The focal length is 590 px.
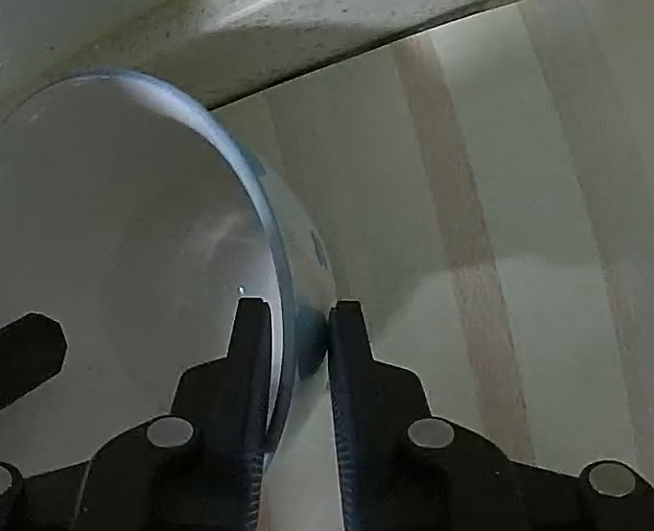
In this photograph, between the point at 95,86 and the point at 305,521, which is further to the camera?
the point at 305,521

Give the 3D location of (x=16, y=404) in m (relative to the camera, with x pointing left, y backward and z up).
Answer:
(0.084, -0.146, -0.042)

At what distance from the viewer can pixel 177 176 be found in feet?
0.54

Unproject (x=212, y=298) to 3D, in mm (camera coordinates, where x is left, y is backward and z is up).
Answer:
(33, -173, -10)

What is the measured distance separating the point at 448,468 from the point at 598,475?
21 millimetres

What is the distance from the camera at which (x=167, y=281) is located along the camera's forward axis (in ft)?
0.57

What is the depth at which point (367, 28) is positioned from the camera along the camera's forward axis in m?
0.15

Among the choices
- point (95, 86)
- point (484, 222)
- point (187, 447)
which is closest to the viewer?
point (187, 447)

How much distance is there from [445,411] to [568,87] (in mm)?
89

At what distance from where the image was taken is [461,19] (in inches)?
5.85

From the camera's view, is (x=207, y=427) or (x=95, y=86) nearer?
(x=207, y=427)

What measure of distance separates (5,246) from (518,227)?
0.14 metres

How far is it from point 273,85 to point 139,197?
0.05m

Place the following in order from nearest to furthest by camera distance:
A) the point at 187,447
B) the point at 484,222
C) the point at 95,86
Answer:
the point at 187,447 < the point at 95,86 < the point at 484,222

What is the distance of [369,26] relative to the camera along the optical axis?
15.1 cm

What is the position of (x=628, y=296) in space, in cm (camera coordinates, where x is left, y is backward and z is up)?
(-7.4, -13.3, -1.0)

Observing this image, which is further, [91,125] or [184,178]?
[184,178]

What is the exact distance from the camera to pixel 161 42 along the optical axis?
144mm

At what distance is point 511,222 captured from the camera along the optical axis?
14.5 cm

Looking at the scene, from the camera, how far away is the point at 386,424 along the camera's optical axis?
8.6cm

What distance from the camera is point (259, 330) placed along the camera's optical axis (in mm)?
105

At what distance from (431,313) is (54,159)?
10.8 centimetres

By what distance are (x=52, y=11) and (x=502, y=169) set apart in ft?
0.41
